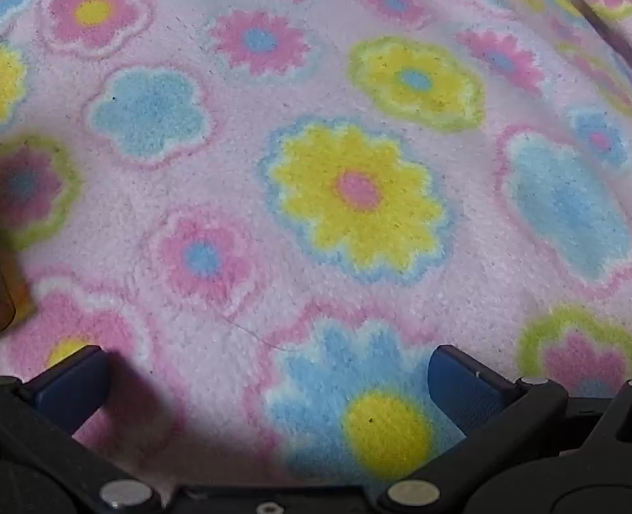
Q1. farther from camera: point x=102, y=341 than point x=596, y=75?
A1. No

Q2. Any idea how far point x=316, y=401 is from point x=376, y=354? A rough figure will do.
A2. Somewhere around 2 centimeters.

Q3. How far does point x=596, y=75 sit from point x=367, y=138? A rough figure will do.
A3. The distance is about 15 centimeters.

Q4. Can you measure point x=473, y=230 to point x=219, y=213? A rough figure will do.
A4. approx 9 centimeters

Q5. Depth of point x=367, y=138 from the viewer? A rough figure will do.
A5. Roughly 18 centimeters from the viewpoint.

